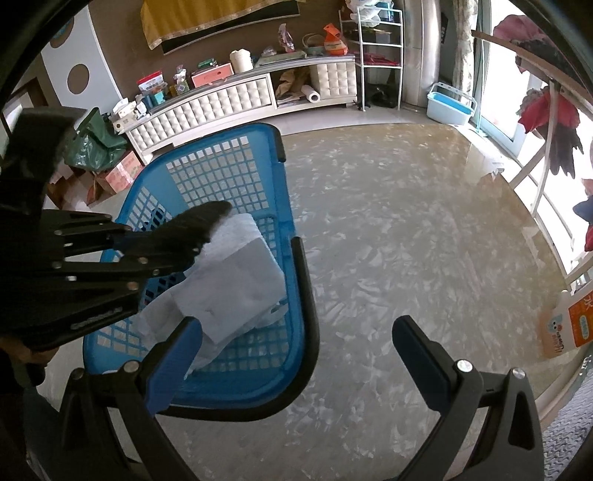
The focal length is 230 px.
Which is further off, the spot at pixel (335, 63) or the spot at pixel (311, 291)?
Answer: The spot at pixel (335, 63).
The spot at pixel (339, 228) — depth, in cm? A rough figure will do. Don't use digits.
Answer: Twenty-nine centimetres.
Say the depth of the spot at pixel (246, 93). Answer in cm. A rough figure will do. Don't use digits.
Answer: One hundred fourteen centimetres.
Let me know the depth of the spot at pixel (357, 70). Answer in cm. A rough figure will do. Don't use digits.
Answer: One hundred nine centimetres.
